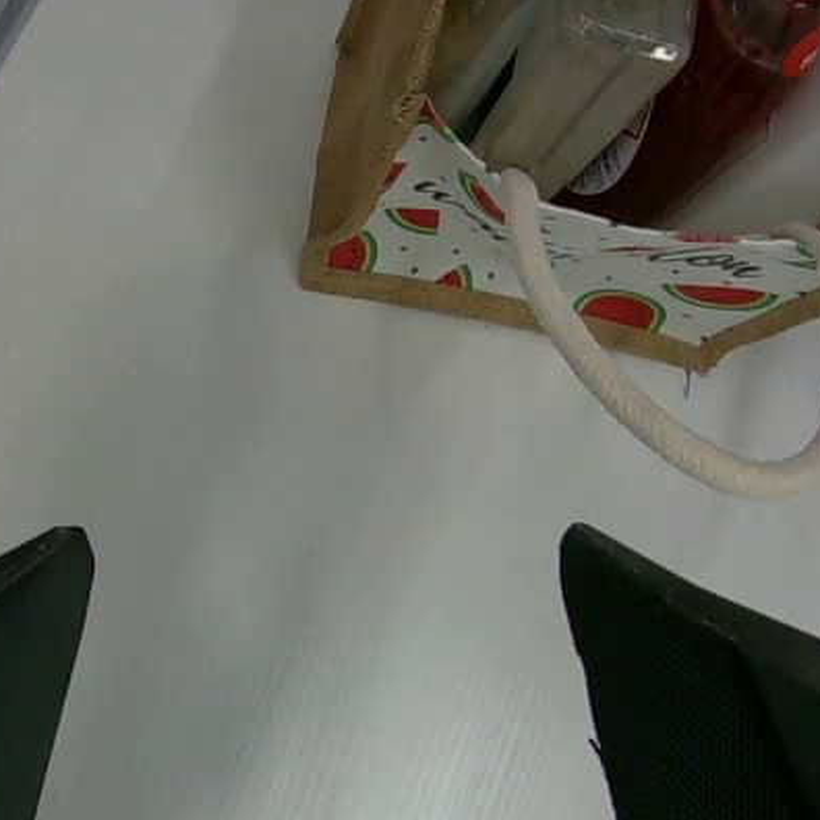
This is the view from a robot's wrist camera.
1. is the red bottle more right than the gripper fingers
Yes
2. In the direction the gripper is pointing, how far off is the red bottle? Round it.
I'd say 19 cm.
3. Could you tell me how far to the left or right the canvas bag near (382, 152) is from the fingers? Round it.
Around 2 cm to the right.
